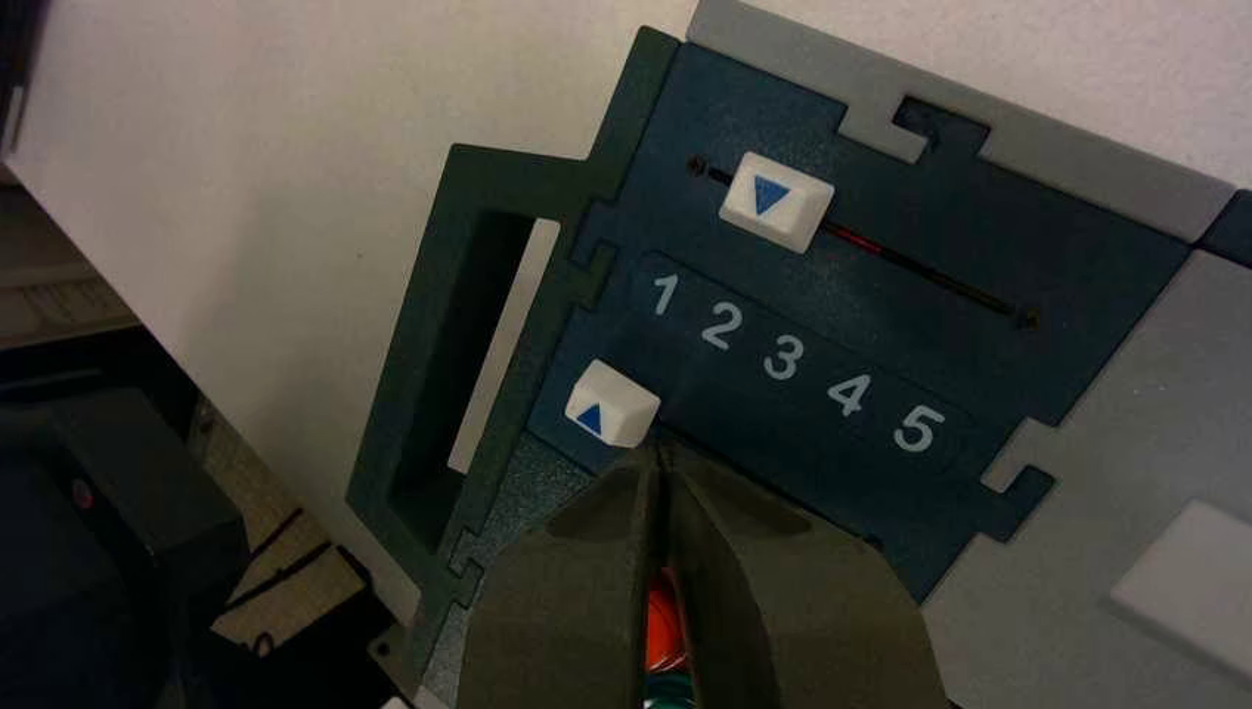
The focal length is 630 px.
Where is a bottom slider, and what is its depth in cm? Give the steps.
Location: (613, 403)
Edge pixels: (574, 384), (647, 429)
Size in pixels = √((647 - 574)² + (429 - 384)²) = 86 px
Physical size ≈ 1.9 cm
Distance = focal length · physical size / size in pixels = 630 · 1.9 / 86 = 13.9 cm
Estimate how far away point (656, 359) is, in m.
0.145
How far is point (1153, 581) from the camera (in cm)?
11.6
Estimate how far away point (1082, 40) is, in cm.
17.3
